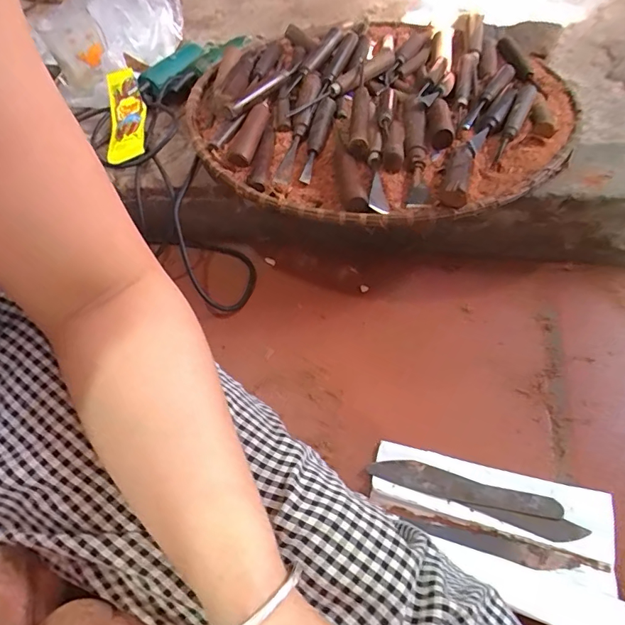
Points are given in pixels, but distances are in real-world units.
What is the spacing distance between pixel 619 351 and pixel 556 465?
163mm

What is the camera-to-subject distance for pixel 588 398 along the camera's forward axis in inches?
18.27

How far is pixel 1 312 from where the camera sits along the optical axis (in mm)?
306

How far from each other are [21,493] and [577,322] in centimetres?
54.9

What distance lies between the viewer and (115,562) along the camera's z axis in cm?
23.2

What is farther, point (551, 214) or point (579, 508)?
point (551, 214)

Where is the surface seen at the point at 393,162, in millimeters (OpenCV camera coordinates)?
(93, -172, 510)

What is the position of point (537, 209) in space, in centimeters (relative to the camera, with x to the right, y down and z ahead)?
(26.2, -12.0, 51.8)

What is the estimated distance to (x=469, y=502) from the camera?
40.9 cm

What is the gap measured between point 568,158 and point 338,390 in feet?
1.26

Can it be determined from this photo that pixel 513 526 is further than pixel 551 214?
No

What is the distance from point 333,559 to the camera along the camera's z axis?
23.7 cm

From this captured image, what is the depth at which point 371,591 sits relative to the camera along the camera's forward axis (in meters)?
0.23

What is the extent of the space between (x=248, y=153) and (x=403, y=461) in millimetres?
396

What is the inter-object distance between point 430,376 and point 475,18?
2.056 feet

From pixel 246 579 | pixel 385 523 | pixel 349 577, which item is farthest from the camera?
pixel 385 523

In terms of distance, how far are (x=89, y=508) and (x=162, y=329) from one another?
0.348ft

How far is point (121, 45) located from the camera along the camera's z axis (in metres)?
0.70

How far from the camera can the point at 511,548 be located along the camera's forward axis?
0.39 meters

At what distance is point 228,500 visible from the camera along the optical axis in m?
0.22

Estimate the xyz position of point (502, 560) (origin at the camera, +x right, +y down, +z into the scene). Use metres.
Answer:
(0.162, 0.212, 0.380)

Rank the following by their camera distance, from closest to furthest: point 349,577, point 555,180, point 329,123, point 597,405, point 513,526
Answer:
point 349,577
point 513,526
point 597,405
point 555,180
point 329,123
